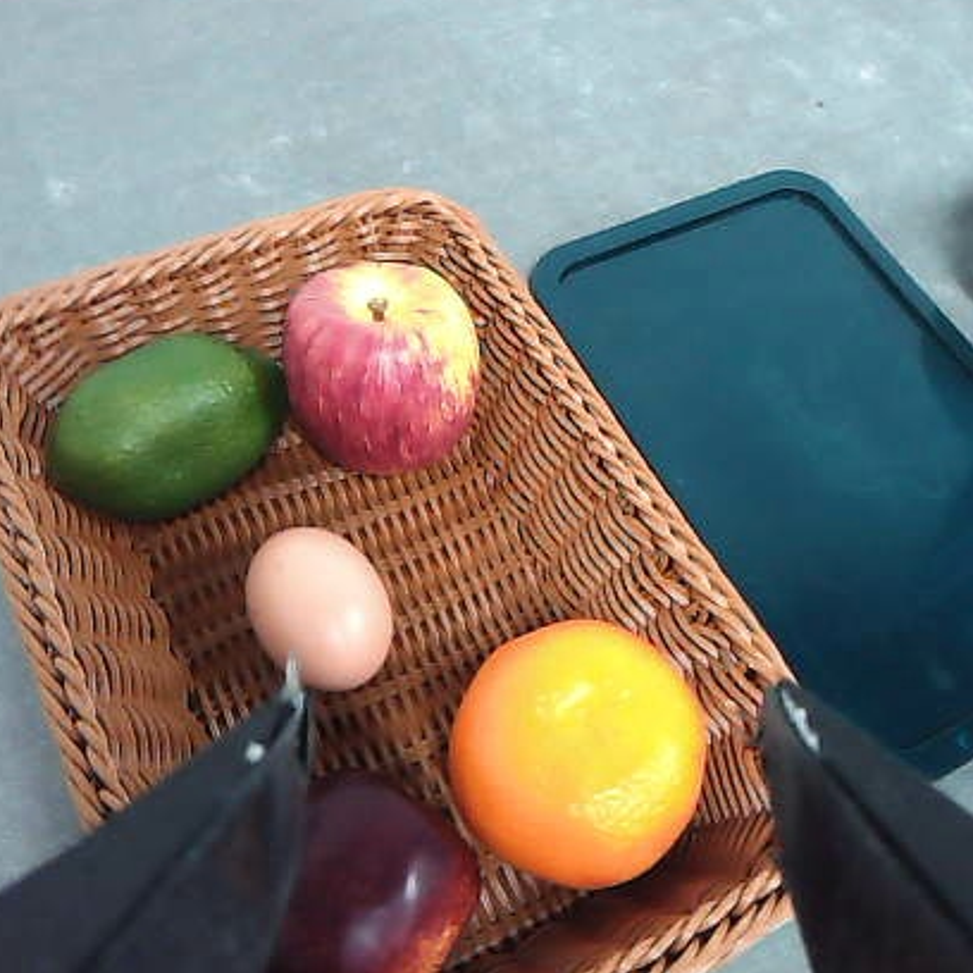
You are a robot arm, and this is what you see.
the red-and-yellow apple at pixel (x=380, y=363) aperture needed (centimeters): 7
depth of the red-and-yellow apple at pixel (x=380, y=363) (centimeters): 36
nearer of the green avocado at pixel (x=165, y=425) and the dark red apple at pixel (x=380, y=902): dark red apple
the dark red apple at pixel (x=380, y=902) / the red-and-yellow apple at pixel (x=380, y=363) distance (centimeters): 17
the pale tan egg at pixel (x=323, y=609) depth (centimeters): 34
